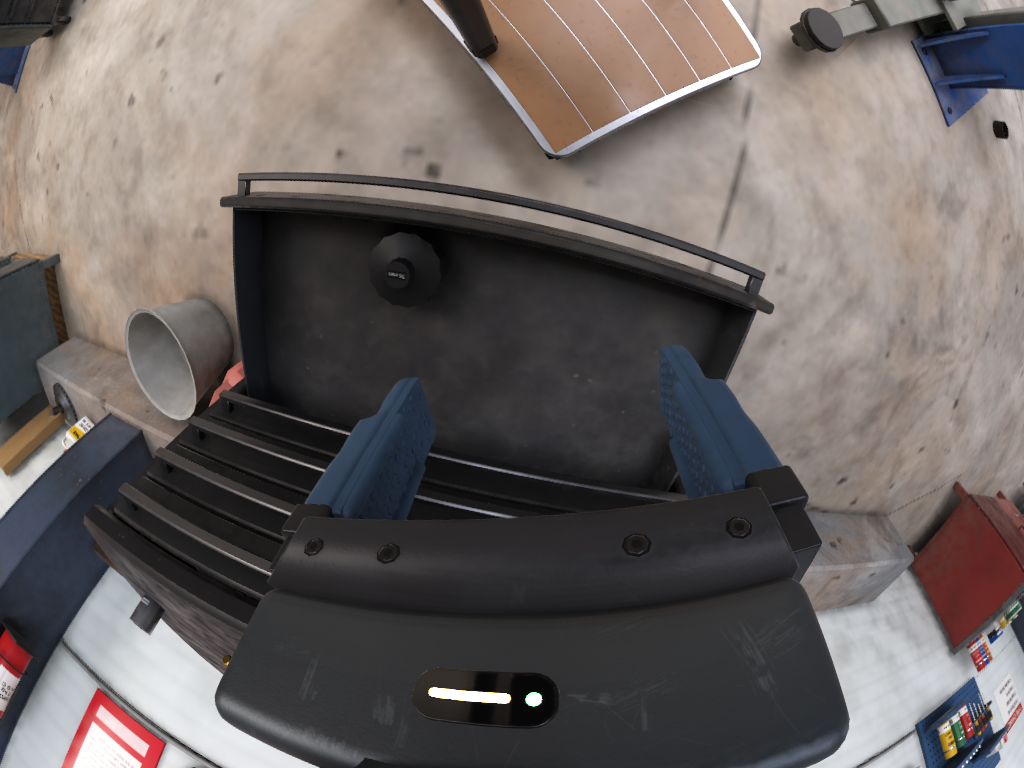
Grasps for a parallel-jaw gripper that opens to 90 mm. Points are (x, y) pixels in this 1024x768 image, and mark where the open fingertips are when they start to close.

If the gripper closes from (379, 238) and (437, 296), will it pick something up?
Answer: Yes

